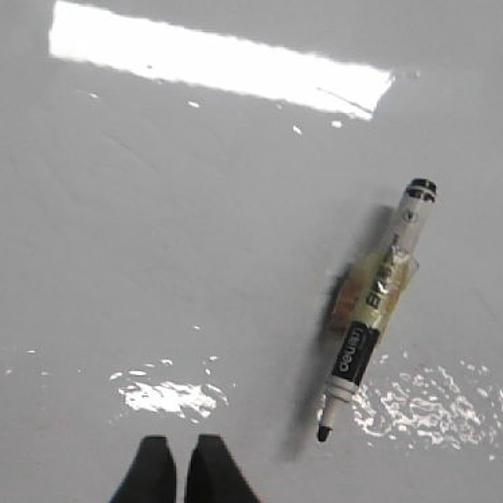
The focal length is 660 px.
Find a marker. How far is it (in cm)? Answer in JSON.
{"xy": [386, 269], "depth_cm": 30.2}
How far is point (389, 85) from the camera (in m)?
0.34
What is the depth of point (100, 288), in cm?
29.8
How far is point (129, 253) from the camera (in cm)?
30.2
